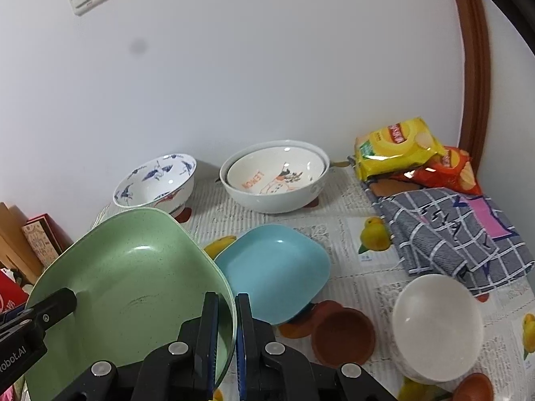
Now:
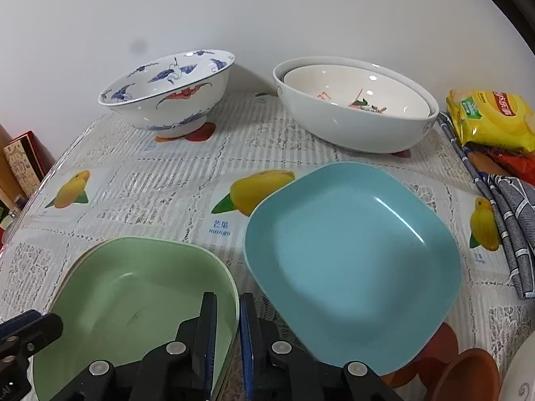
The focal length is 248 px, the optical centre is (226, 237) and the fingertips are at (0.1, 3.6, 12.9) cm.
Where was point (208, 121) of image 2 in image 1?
[186, 207]
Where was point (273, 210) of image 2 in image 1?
[223, 260]
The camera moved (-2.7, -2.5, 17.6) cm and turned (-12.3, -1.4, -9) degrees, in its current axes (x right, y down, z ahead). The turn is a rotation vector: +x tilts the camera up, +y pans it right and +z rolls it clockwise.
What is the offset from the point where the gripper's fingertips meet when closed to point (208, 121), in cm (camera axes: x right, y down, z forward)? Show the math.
Match in image 1: (186, 207)
Lens distortion: too large to triangulate
Depth ≈ 30.8 cm
Right of the camera ≈ -2.5 cm
Down from the camera ≈ -15.8 cm
Offset = (right, down, depth) − fingertips = (-2.5, -15.8, 30.8) − (0.1, 3.6, 12.9) = (-2.6, -19.4, 17.9) cm
Would closing now pinch that exact spot? no
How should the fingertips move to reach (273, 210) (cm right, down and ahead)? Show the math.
Match in image 1: (223, 260)
Lens distortion: small
With the camera's turn undone = (223, 260) rotated by (12.3, 1.4, 9) degrees = (230, 206)
Disparity in x = 230 − 273 = -43 px
Pixels from centre = 230 − 226 = 4 px
Depth = (focal length × move right − pixels from centre × move ahead) / disparity = (248 × (-2.7) − 4 × 17.6) / (-43) = (-669.6 − 70.4) / (-43) = -740 / (-43) = 17.2 cm
Right of the camera = (x − centre x) × depth / focal length = (273 − 226) × 17.2 / 248 = 3.3 cm
Down from the camera = (y − centre y) × depth / focal length = (210 − 237) × 17.2 / 248 = -1.9 cm
Offset = (right, down, depth) − fingertips = (3.3, -1.9, 17.2) − (0.1, 3.6, 12.9) = (3.2, -5.5, 4.3) cm
Would closing now pinch that exact spot? no
